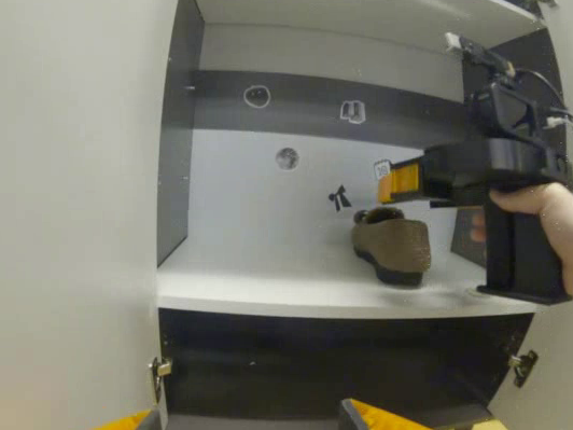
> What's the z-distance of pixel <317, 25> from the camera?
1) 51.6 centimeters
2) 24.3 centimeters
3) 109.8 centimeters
1)
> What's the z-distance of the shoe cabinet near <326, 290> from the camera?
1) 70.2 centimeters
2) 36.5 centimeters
2)
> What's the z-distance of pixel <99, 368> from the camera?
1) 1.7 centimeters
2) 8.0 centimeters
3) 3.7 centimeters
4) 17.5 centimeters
4)
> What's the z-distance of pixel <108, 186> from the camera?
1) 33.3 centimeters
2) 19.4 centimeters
2)
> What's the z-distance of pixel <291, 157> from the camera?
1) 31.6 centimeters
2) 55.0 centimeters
2)
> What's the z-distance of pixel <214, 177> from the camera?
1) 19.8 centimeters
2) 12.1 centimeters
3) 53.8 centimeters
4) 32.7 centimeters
3)
